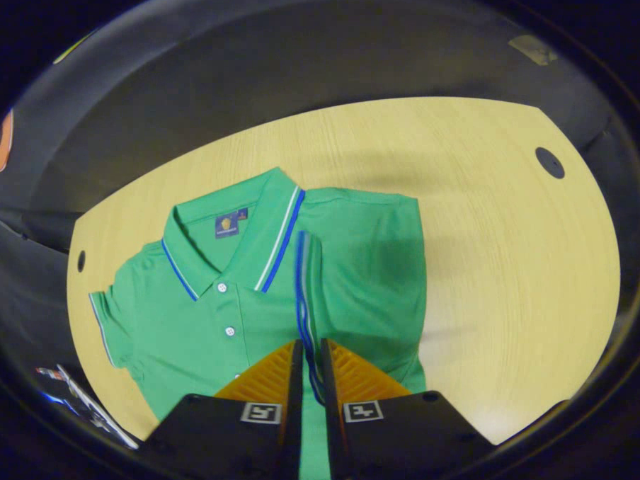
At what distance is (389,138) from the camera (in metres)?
0.212

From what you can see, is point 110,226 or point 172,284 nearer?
point 172,284

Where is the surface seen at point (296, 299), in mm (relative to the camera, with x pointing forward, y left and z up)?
(175, 19, -54)

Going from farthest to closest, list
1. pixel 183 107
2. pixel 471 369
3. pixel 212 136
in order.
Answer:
pixel 212 136 → pixel 183 107 → pixel 471 369

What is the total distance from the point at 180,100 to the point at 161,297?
0.264 metres

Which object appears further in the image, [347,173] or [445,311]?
[347,173]

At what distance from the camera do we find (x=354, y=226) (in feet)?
0.609

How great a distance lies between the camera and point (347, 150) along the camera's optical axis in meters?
0.217

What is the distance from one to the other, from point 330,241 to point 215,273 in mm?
113

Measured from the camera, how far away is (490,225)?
164mm

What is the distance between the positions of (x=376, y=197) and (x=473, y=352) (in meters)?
0.179

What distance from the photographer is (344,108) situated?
0.781ft

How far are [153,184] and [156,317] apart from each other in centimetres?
22.6

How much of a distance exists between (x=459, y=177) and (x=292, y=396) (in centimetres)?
23.4

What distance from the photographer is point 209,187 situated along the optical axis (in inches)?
9.39

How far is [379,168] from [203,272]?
206 mm

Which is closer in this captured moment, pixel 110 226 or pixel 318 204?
pixel 318 204

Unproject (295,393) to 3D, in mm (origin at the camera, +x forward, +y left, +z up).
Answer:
(74, 9, -74)

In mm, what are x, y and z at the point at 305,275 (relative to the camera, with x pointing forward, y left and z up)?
(177, 11, -32)

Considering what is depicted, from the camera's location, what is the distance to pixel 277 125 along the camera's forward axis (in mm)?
249

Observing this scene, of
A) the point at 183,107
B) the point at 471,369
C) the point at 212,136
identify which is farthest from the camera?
the point at 212,136

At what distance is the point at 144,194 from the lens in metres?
0.272

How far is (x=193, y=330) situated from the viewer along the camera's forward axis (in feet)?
0.610
